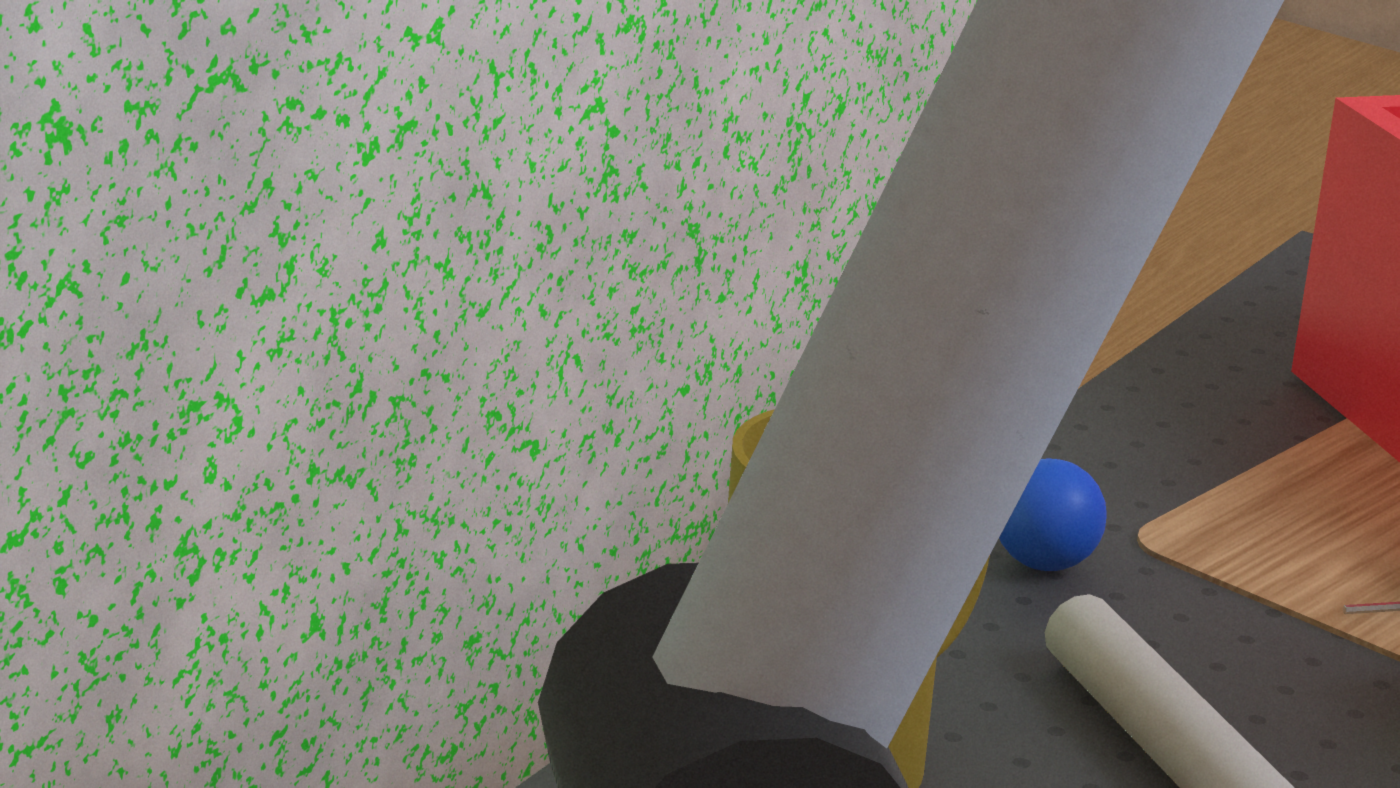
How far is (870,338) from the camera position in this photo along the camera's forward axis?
542 mm

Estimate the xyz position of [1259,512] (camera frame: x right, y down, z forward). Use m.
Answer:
(0.209, 0.044, 1.070)

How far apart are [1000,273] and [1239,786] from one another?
366mm

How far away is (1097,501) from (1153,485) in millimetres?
93

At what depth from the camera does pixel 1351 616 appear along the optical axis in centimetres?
99.9

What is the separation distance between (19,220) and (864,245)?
1.373 ft

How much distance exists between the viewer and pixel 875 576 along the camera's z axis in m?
0.549

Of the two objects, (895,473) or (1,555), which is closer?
(895,473)

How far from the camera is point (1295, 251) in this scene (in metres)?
1.334

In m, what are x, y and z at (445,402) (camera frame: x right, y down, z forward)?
(-0.100, 0.003, 1.120)

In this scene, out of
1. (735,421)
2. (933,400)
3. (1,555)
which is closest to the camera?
(933,400)

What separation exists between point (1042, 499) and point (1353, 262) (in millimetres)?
221

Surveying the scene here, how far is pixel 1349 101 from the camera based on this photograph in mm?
1144

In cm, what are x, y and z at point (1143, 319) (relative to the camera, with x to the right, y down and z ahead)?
(51.9, -8.7, 334.9)

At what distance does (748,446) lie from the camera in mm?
861

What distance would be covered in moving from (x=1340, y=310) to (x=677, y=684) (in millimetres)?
649

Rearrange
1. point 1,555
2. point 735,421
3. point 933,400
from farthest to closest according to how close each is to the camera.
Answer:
1. point 735,421
2. point 1,555
3. point 933,400

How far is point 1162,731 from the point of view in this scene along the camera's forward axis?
88.5 centimetres

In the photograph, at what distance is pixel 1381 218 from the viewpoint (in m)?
1.120

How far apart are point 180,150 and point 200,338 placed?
2.79 inches

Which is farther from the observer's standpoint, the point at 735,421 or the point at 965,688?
the point at 735,421

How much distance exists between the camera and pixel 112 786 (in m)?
1.007
